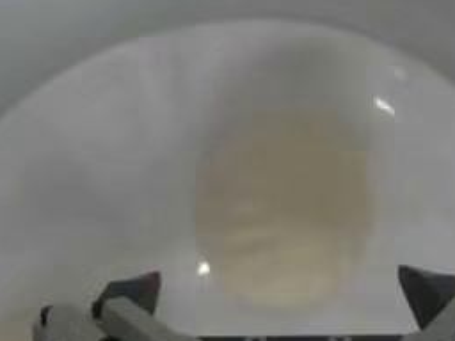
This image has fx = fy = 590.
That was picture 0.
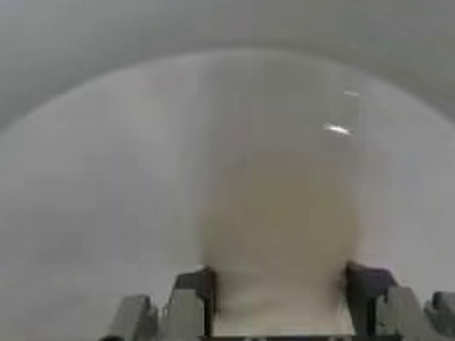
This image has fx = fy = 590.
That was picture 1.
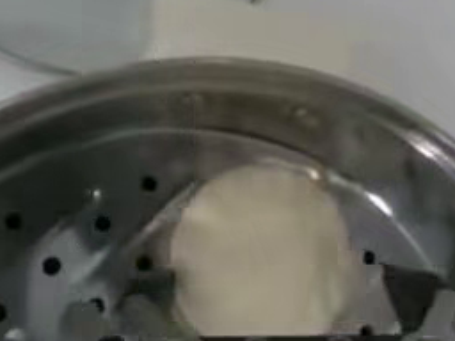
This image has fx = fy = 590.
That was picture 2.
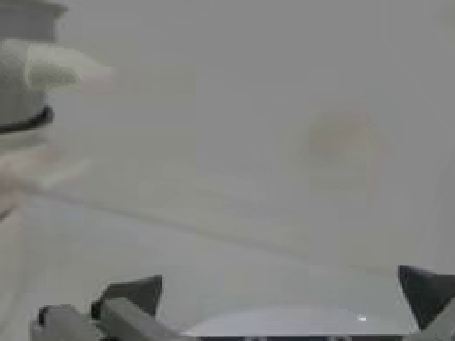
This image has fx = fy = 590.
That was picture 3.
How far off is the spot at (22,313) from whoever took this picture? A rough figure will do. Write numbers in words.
seventeen inches
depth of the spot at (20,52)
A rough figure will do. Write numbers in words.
twelve inches
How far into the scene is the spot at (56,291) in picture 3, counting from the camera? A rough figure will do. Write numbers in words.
eighteen inches
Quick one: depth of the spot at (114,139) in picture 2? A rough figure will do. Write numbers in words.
ten inches
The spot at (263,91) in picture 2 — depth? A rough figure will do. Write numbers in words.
ten inches
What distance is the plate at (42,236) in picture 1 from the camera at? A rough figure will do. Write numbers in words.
ten inches
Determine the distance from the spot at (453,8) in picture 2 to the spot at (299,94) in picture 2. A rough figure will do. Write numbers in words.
eleven inches
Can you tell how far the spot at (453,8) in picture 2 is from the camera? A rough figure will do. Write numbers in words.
nineteen inches
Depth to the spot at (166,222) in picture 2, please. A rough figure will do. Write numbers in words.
ten inches
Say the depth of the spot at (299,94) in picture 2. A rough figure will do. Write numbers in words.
ten inches
